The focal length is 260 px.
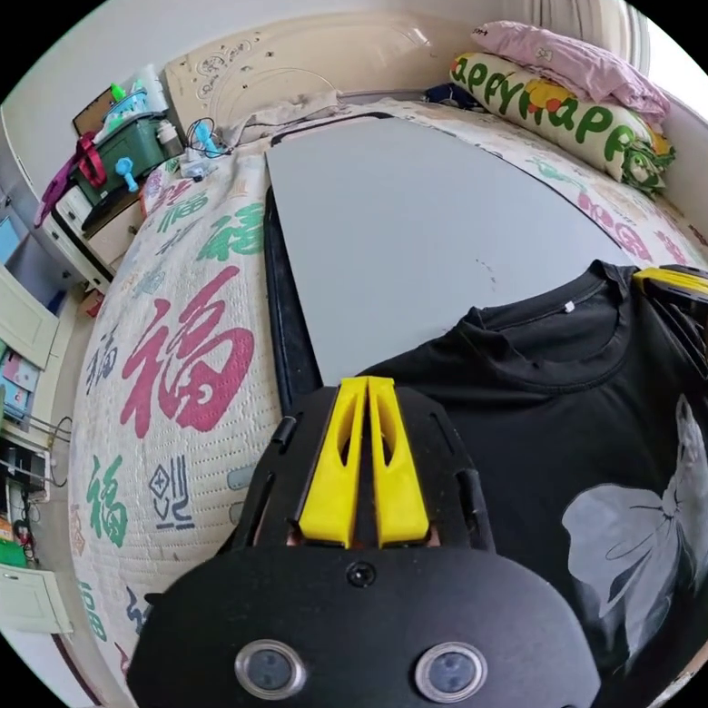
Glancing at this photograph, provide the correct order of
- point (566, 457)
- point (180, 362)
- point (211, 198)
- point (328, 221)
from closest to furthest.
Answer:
point (566, 457) < point (180, 362) < point (328, 221) < point (211, 198)

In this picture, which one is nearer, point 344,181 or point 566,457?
point 566,457

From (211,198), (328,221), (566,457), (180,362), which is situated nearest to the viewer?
(566,457)

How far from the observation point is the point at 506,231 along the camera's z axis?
28.7 cm

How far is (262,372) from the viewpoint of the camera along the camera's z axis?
25.0 centimetres

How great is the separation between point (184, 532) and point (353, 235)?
386 mm

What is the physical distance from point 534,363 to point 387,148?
594 mm

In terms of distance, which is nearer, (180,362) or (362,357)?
(362,357)

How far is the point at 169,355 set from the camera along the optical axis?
295 mm

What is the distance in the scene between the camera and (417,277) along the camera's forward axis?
0.26 metres

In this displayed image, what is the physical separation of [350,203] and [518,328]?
0.30 m

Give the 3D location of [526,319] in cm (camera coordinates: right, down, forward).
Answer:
(16.7, -3.7, 21.4)

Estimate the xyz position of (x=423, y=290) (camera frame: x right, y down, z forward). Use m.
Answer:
(0.070, -0.066, 0.253)

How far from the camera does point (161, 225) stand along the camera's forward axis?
1.855ft

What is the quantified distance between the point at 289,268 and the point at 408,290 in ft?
0.50

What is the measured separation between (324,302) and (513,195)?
1.224ft

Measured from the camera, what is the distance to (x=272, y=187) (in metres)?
0.46

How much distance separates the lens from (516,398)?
0.589 ft

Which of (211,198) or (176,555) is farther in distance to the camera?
(211,198)

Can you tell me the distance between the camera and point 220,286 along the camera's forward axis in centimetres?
33.8

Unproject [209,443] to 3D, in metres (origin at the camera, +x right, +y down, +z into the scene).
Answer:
(-0.144, 0.085, 0.221)

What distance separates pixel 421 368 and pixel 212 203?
65.5cm

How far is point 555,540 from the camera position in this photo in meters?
0.12
